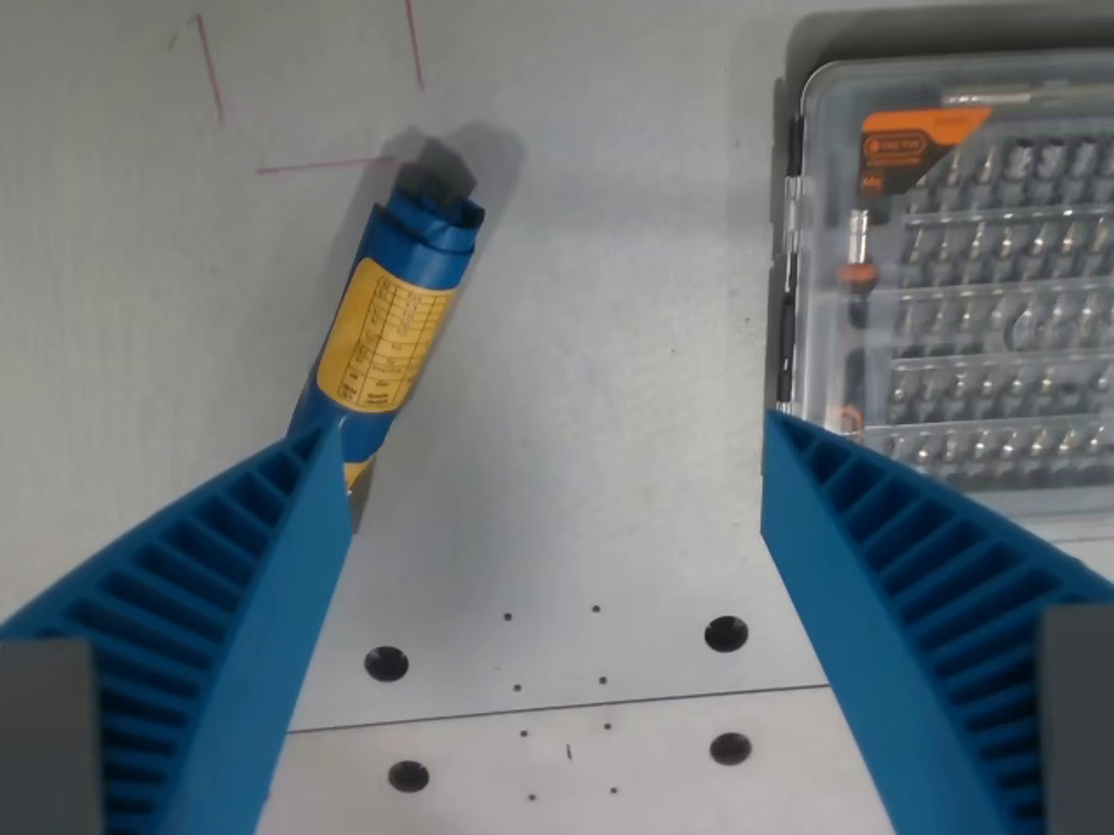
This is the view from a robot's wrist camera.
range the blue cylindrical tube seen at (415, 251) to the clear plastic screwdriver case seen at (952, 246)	18 cm
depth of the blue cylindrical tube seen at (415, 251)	33 cm
